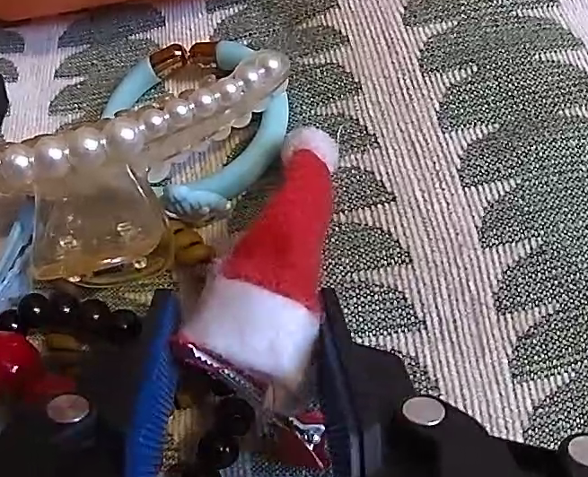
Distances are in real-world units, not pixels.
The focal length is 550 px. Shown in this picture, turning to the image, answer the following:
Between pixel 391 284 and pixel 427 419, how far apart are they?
53 millimetres

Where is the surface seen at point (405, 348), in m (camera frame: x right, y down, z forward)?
(0.026, 0.026, 0.125)

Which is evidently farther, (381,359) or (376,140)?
(376,140)

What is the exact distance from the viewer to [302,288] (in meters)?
0.110

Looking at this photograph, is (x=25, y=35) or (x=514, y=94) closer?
(x=514, y=94)

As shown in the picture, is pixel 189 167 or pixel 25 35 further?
pixel 25 35

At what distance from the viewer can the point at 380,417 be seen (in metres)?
0.084

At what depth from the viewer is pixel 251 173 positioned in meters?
0.148

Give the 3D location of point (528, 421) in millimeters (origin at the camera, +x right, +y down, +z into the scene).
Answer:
(52, 42, 112)

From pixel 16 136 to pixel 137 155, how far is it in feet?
0.274

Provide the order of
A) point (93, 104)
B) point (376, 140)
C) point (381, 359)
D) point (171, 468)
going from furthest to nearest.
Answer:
point (93, 104), point (376, 140), point (171, 468), point (381, 359)

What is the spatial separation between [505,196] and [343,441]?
7.5cm

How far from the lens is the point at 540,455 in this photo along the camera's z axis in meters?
0.078

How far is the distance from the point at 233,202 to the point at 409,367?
63 mm

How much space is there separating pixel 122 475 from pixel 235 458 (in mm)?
56

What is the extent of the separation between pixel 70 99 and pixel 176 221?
0.247 feet

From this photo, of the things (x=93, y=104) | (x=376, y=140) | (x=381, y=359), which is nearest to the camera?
(x=381, y=359)

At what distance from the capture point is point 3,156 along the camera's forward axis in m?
0.121

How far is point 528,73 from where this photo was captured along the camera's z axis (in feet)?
0.442

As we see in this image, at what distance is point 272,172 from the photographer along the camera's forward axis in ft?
0.489

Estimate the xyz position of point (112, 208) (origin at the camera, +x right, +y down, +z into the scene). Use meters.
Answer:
(-0.044, -0.007, 0.129)

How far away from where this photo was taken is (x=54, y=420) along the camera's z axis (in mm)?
76

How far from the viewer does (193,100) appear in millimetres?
123
